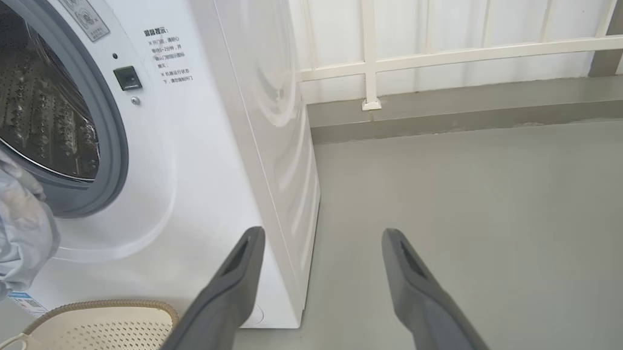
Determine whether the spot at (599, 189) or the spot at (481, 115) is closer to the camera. the spot at (599, 189)
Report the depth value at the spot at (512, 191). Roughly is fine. about 70 centimeters
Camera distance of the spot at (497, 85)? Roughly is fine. about 106 centimeters
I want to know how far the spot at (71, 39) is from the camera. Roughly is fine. about 28 centimeters
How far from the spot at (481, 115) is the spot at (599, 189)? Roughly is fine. about 38 centimeters
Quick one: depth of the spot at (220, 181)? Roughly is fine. about 33 centimeters
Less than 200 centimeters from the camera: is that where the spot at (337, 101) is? yes
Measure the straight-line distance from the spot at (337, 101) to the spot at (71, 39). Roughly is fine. about 93 centimeters
